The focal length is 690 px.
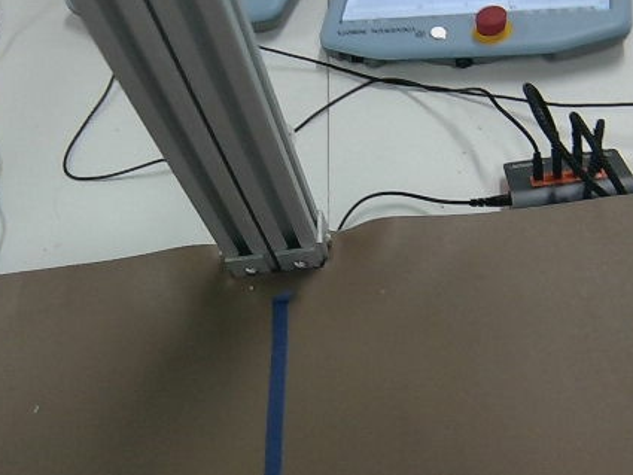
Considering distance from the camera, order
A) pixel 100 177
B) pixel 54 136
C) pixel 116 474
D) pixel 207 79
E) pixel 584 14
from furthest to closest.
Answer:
pixel 54 136 > pixel 100 177 > pixel 584 14 > pixel 116 474 > pixel 207 79

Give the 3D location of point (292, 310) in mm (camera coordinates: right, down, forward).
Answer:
(-15, 47, 447)

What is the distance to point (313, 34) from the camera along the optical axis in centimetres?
73.9

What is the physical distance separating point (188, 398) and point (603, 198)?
0.298 meters

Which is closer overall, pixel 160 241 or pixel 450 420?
pixel 450 420

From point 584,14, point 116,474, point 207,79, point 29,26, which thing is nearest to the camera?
point 207,79

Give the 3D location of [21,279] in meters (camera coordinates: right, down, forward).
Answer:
(-0.221, 0.031, 0.521)

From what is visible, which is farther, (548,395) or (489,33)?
(489,33)

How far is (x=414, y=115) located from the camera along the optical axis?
645 mm

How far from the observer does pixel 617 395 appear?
0.369 metres

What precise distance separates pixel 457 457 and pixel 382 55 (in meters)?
0.416

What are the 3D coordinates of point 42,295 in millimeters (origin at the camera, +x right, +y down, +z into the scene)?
(-199, 42, 507)

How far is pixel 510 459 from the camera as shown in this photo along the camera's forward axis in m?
0.361

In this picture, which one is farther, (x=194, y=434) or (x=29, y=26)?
(x=29, y=26)

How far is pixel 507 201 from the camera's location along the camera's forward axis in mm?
517

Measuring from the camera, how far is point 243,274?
467mm

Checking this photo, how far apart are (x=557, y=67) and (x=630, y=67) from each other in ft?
0.210

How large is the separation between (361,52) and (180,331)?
1.140ft

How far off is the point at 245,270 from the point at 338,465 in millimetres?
144

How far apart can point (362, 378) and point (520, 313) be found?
0.103 meters

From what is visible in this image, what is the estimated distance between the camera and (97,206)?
2.231 feet

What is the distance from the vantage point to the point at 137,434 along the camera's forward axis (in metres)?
0.419

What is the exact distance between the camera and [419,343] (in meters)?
0.414
